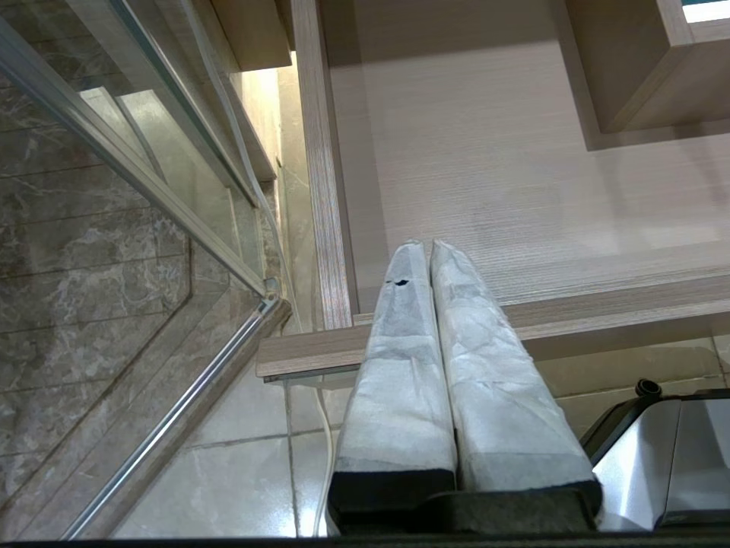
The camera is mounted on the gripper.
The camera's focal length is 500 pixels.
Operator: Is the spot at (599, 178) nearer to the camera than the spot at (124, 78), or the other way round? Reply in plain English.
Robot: It's the spot at (124, 78).
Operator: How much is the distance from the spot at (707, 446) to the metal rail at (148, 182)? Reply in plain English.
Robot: Approximately 0.478 m.
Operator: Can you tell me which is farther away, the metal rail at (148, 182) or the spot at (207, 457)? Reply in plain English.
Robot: The spot at (207, 457), by depth.
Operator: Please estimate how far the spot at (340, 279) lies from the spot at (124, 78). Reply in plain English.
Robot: About 0.208 m, straight-line.
